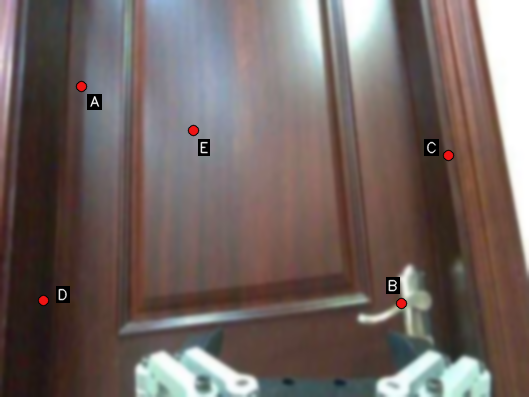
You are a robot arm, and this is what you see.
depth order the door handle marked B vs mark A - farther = mark A
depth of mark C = 20.8 inches
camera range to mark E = 26.5 inches
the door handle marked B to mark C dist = 7.5 inches
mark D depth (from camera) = 23.5 inches
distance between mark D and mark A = 12.5 inches
